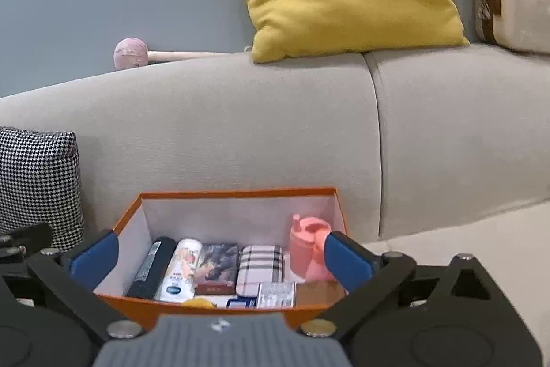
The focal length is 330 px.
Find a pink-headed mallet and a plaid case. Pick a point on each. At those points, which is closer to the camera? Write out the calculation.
Pink-headed mallet: pixel (131, 54), depth ≈ 62.1 cm
Plaid case: pixel (260, 266), depth ≈ 44.2 cm
Depths: 44.2 < 62.1
Answer: plaid case
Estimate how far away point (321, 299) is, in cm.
34.2
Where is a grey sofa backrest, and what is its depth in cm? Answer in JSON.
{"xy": [228, 131], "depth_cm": 49.9}
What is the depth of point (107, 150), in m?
0.527
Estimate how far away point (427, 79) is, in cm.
46.4
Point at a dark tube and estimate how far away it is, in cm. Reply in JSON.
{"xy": [151, 268], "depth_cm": 44.8}
